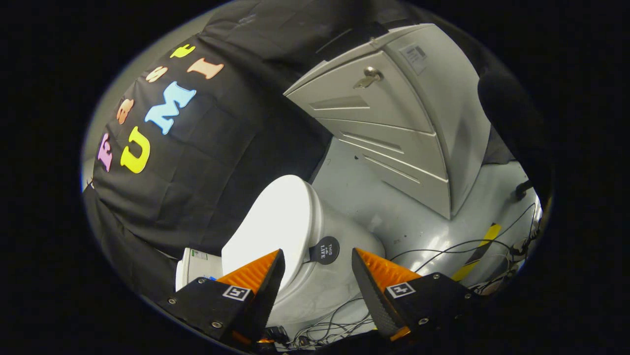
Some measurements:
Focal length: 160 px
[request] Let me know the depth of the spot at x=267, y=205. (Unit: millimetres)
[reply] 386
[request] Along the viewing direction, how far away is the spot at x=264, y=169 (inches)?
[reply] 41.2
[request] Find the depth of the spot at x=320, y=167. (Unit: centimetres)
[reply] 117.3
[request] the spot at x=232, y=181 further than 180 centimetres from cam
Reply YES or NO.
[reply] NO
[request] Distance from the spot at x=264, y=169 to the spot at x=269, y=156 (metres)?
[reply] 0.105
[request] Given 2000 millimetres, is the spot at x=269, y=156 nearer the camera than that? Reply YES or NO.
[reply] YES
